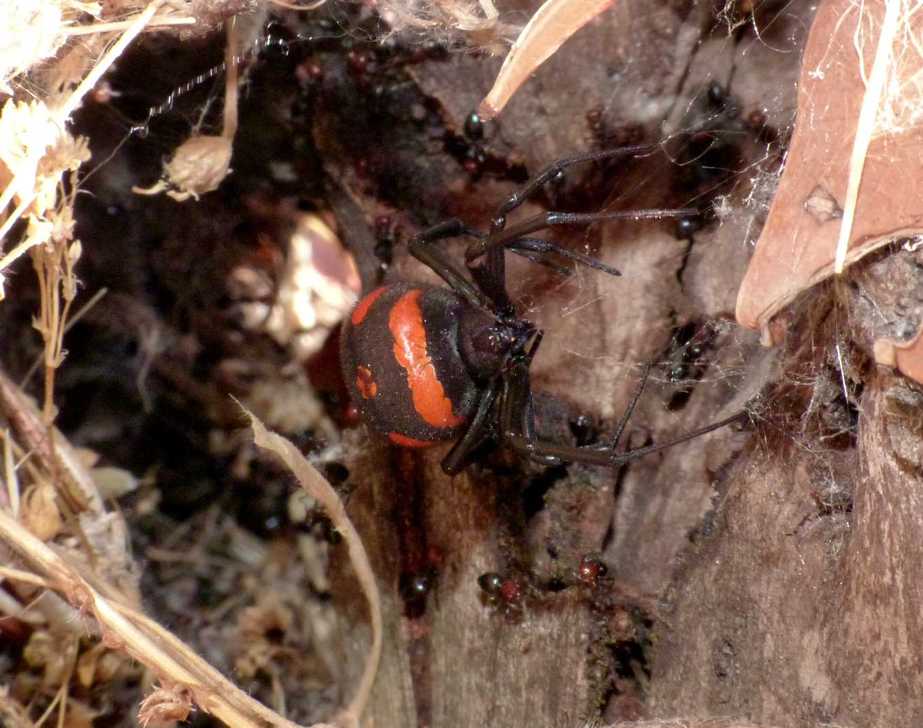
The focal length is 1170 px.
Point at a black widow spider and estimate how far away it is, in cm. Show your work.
Location: (474, 341)
Edge pixels: (388, 435), (653, 147)
Span in the image = sqrt((653 - 388)**2 + (435 - 147)**2) = 391 px
Actual span ~ 2.5 cm
Distance = focal length * actual span / span in the image = 1170 * 2.5 / 391 = 7.5 cm
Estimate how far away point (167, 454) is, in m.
0.084
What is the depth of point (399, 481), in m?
0.078
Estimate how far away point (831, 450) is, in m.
0.058
